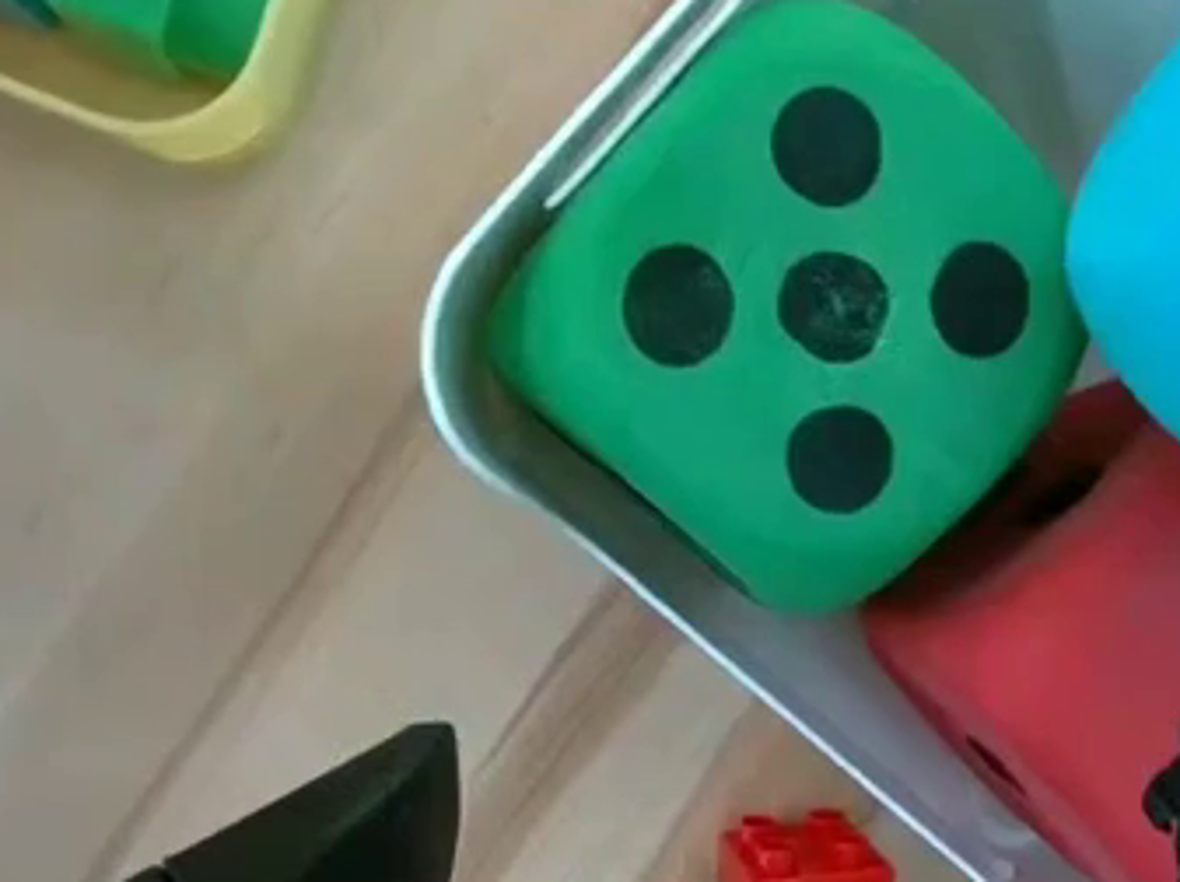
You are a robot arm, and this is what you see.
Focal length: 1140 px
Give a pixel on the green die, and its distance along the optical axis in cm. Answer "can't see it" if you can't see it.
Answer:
(800, 302), 17.0 centimeters
